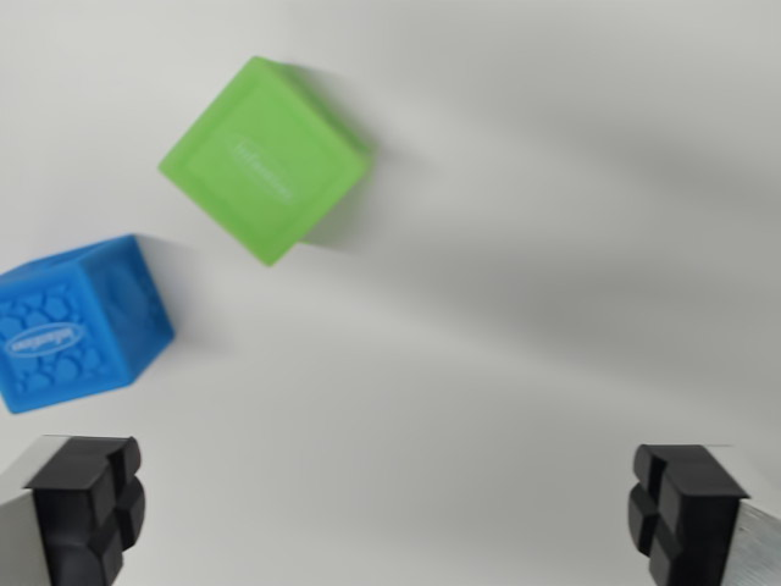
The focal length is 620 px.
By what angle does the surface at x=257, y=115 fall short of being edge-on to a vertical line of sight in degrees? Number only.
89

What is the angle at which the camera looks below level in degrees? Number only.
73

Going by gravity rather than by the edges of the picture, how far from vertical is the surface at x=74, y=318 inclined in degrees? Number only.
87

